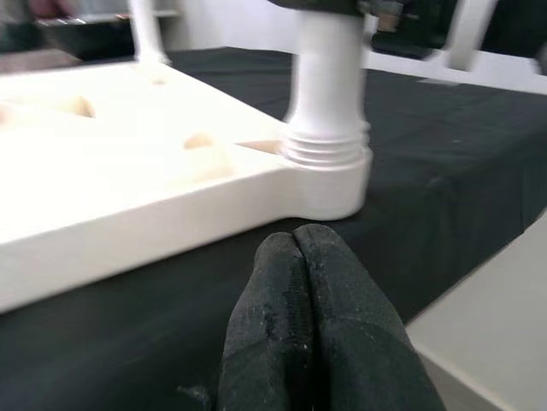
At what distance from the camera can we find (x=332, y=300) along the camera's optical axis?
2.53 inches

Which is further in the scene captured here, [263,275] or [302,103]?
[302,103]

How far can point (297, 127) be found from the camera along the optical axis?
209mm

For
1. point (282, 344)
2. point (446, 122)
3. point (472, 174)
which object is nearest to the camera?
point (282, 344)

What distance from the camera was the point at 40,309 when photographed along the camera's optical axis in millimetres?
166

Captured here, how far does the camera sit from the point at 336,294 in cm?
6.5

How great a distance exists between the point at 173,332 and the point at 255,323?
4.30 inches

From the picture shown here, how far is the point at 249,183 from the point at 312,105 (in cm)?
5.7

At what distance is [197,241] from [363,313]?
0.499 ft

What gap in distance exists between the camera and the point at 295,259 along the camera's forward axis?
0.076 m

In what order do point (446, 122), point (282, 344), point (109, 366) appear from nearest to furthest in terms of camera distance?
point (282, 344) < point (109, 366) < point (446, 122)

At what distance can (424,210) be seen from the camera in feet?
0.813

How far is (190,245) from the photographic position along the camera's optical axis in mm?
200

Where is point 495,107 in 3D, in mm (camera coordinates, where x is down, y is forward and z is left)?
(-131, 452, -283)

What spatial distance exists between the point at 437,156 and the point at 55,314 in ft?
1.004

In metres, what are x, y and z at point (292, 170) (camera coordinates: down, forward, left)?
(-0.022, 0.210, -0.009)

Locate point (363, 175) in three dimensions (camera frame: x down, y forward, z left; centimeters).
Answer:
(-2.0, 22.2, -5.4)

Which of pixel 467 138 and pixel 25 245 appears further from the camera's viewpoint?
pixel 467 138

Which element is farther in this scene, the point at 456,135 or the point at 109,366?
the point at 456,135

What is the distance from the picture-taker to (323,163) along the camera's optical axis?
207 millimetres

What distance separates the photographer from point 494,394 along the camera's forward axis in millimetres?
776

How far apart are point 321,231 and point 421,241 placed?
18.7 centimetres

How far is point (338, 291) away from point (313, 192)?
0.152 meters
